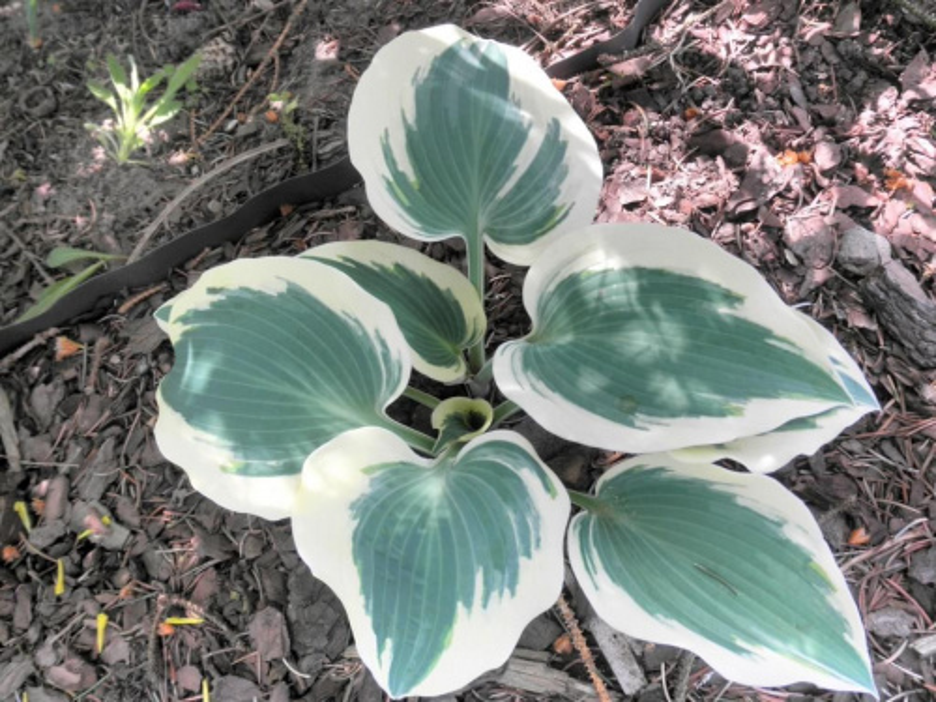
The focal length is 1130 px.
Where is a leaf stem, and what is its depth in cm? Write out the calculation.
Pixel: (480, 287)
Edges: (476, 233), (478, 371)
Apparent span = sqrt((478 - 476)^2 + (371 - 233)^2) = 138 px
Real span ≈ 5.6 cm
Depth = focal length * real span / apparent span = 1130 * 5.6 / 138 = 45.9 cm
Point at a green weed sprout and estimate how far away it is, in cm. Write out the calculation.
Pixel: (137, 105)
Edges: (102, 145), (195, 55)
Apparent span = sqrt((195 - 102)^2 + (145 - 55)^2) = 129 px
Real span ≈ 6.5 cm
Depth = focal length * real span / apparent span = 1130 * 6.5 / 129 = 56.9 cm
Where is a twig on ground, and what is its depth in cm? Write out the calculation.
Pixel: (193, 188)
Edges: (128, 259), (287, 139)
Apparent span = sqrt((287 - 128)^2 + (259 - 139)^2) = 199 px
Real span ≈ 9.9 cm
Depth = focal length * real span / apparent span = 1130 * 9.9 / 199 = 56.2 cm
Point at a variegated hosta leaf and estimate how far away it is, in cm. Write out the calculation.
Pixel: (663, 345)
Edges: (498, 349), (865, 397)
Apparent span = sqrt((865 - 498)^2 + (397 - 349)^2) = 370 px
Real span ≈ 12.9 cm
Depth = focal length * real span / apparent span = 1130 * 12.9 / 370 = 39.4 cm
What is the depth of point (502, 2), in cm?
57.2
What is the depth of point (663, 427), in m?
0.388
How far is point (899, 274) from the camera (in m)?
0.478
